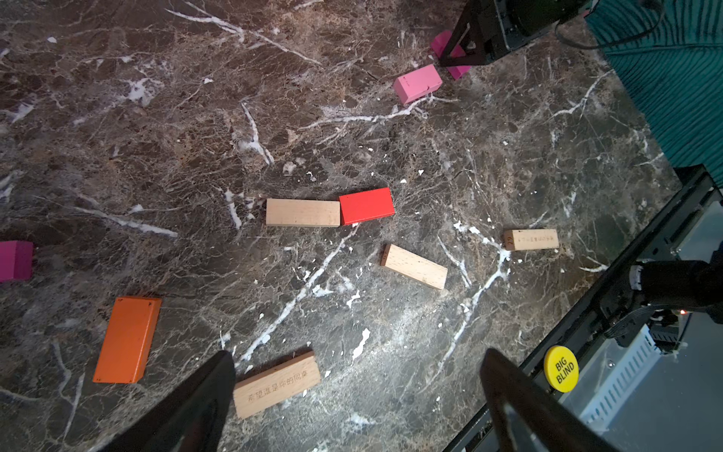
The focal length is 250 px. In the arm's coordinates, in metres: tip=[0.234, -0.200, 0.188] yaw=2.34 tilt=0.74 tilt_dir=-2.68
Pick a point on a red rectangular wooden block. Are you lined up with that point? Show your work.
Red rectangular wooden block: pixel (366, 205)
Going straight down, the gripper lands at: (309, 311)
Gap right in the picture ~ 0.056 m
Gap up in the picture ~ 0.105 m
Picture right, in the arm's axes = (cos(yaw), sin(yaw)) = (cos(2.34), sin(2.34)) = (-0.696, 0.718)
Picture up, in the arm's axes = (-sin(yaw), cos(yaw)) = (-0.718, -0.696)
Move = gap right * picture right + gap up * picture up = 0.056 * (-0.696, 0.718) + 0.105 * (-0.718, -0.696) = (-0.114, -0.033) m
Goal = tip + move = (0.234, -0.200) + (-0.114, -0.033) = (0.120, -0.233) m
Length of the move = sqrt((-0.114)**2 + (-0.033)**2) = 0.119 m
Lined up (within 0.02 m)? 0.119 >= 0.02, so no
